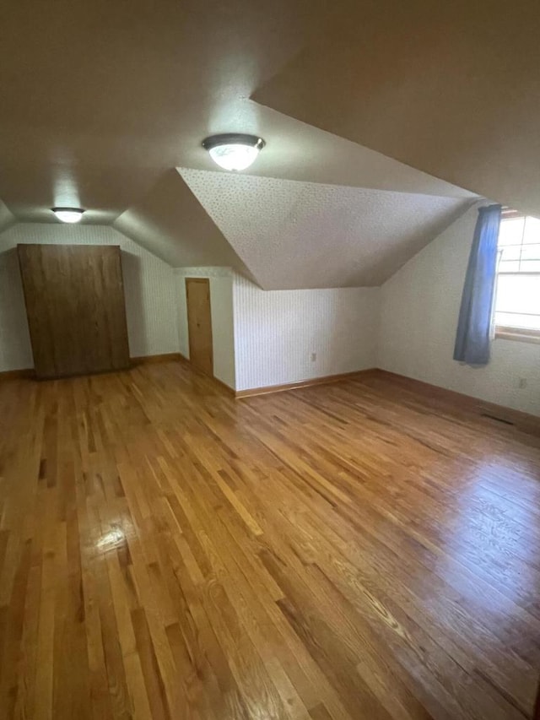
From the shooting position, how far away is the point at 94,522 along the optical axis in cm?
224

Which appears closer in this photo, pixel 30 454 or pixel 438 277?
pixel 30 454

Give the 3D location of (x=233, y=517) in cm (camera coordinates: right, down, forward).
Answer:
(-23, 97, 227)

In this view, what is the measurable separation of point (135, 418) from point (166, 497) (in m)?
1.54

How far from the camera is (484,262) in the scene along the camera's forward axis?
377 centimetres

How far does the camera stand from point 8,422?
3.72 m

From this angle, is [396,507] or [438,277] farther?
[438,277]

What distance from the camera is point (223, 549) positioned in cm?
201

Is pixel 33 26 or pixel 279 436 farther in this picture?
pixel 279 436

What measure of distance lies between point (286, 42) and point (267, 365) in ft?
11.9

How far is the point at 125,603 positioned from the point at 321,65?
2.28 meters

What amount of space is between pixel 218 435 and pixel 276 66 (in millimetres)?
2819

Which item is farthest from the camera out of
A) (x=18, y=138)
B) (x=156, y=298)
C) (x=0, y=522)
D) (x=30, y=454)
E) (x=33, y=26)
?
(x=156, y=298)

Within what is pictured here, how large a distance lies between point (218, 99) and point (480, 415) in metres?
3.74

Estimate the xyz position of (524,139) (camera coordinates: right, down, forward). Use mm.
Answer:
(990, -857, 1432)

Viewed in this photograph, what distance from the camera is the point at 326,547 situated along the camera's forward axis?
2023mm

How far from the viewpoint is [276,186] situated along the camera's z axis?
2.81 meters

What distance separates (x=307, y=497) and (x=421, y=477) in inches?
35.6

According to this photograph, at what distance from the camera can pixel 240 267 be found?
393 centimetres

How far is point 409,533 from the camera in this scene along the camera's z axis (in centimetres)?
213

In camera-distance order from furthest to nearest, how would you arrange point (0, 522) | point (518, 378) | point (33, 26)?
point (518, 378) > point (0, 522) > point (33, 26)

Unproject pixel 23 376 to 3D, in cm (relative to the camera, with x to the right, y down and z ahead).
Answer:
(-352, 24, 524)

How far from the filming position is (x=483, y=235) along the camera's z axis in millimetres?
3762
